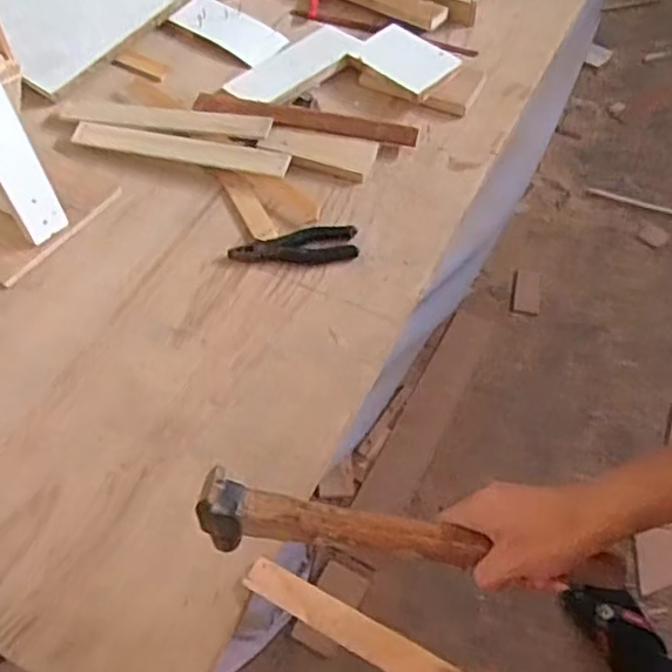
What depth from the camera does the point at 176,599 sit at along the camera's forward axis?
2.109 feet

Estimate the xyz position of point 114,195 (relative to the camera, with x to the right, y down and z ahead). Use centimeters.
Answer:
(-27.4, -17.6, 88.2)

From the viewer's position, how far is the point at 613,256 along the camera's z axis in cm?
168.2

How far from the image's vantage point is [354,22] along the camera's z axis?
1.028m

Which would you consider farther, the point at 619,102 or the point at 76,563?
the point at 619,102

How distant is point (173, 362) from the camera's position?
2.473 ft

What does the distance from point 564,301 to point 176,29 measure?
3.441 ft

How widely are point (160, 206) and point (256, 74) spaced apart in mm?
277

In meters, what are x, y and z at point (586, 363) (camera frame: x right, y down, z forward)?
(0.569, 0.062, 1.559)

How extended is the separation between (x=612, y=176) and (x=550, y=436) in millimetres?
776

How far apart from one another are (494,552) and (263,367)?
0.333 meters

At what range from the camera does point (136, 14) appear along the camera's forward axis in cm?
102.5

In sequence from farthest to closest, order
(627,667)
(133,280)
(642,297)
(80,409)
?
(642,297), (627,667), (133,280), (80,409)

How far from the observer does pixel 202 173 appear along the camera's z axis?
882 mm

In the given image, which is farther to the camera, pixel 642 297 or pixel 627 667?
pixel 642 297

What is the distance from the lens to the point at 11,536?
0.675m

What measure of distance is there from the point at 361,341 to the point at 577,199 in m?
1.231

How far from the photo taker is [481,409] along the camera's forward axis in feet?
4.989

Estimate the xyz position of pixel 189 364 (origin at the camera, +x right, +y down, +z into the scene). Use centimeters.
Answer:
(-15.1, 2.8, 74.9)

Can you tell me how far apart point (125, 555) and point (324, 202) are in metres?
0.437

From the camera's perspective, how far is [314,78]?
959 millimetres

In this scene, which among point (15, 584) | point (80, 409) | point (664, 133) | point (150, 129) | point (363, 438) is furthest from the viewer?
point (664, 133)

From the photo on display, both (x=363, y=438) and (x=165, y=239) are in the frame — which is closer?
(x=165, y=239)
